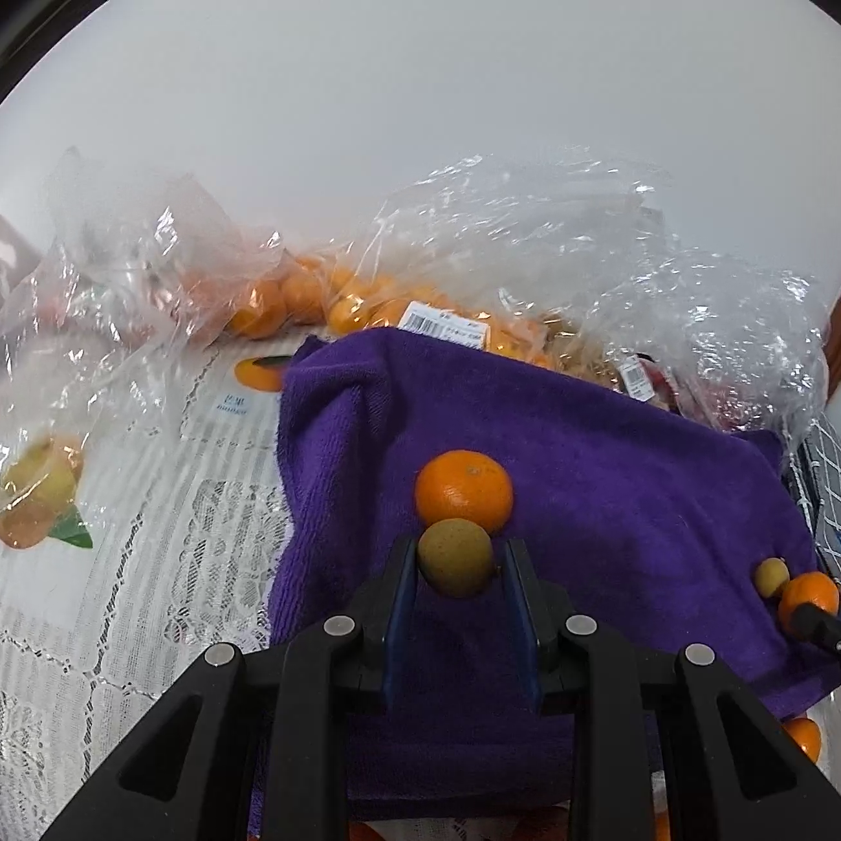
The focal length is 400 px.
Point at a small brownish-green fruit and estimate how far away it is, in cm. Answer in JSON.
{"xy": [455, 558], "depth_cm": 11.3}
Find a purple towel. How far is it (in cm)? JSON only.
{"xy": [627, 492], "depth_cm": 22.7}
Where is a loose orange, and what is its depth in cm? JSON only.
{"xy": [465, 490], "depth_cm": 15.3}
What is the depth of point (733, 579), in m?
0.193
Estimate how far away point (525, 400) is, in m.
0.238
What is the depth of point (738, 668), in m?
0.148
